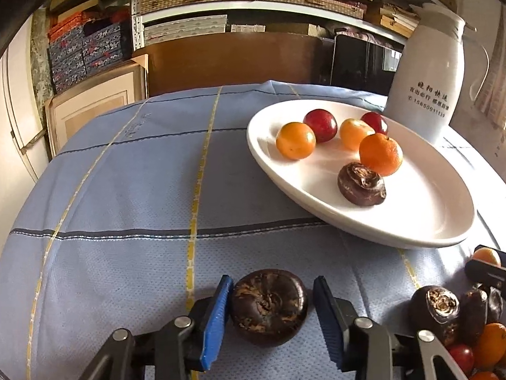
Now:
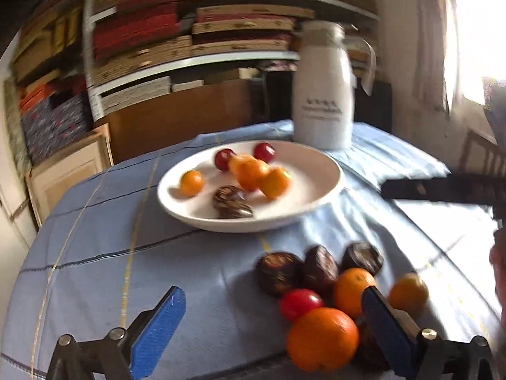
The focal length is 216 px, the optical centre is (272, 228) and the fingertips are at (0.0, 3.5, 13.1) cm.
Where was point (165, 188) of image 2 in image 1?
[255, 138]
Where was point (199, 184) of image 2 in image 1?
[310, 146]
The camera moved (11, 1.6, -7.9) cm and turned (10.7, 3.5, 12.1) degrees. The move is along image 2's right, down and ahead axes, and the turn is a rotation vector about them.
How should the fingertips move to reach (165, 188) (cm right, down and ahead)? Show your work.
In image 1: (255, 138)
Lens distortion: too large to triangulate
Depth by eye: about 26.8 cm
Right of the camera: about -14.8 cm
Down from the camera: about -5.6 cm
Offset = (right, down, depth) - fingertips = (-14.8, -5.6, 26.8) - (0.0, 3.5, 13.1) = (-14.8, -9.1, 13.7) cm
Between the fingers? no
